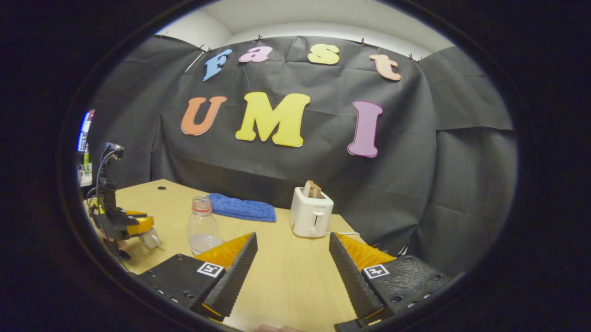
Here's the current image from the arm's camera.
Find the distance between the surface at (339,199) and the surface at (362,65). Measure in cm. My estimate is 90.2cm.
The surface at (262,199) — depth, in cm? Looks like 74.7cm.
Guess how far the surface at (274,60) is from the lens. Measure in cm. Depth: 68.6cm.
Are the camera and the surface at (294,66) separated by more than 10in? Yes
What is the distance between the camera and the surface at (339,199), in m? Estimated at 0.703m.
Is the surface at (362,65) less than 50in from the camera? Yes
